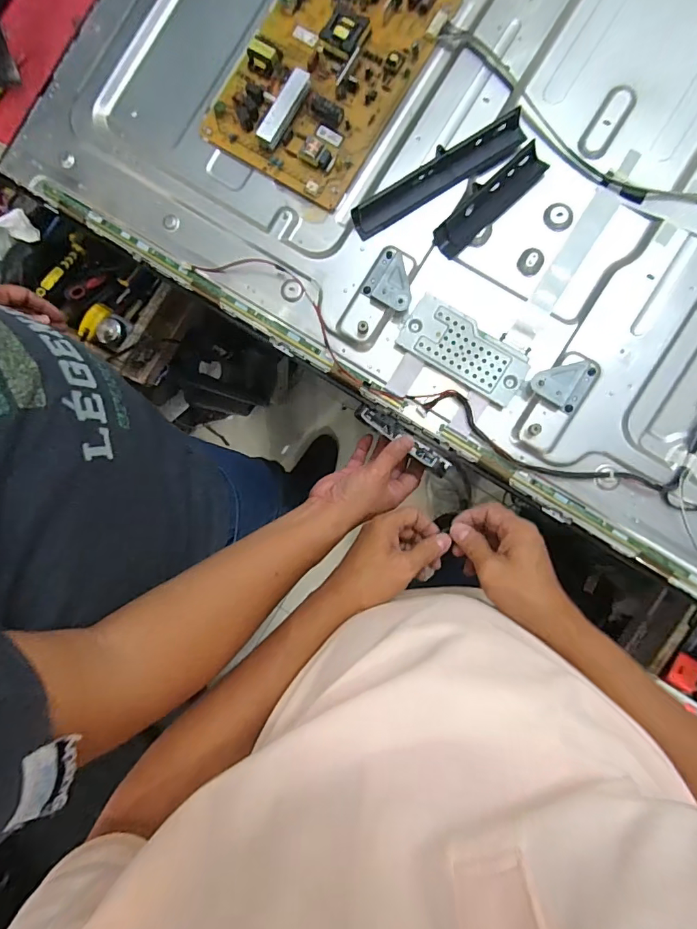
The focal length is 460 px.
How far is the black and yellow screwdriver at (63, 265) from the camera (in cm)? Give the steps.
Edges: (79, 237), (42, 297)
Real size across the view ≈ 10.7 cm
Size in the image = √((79 - 42)² + (297 - 237)²) = 70 px
Depth = focal length × real size / size in the image = 460 × 10.7 / 70 = 70.3 cm
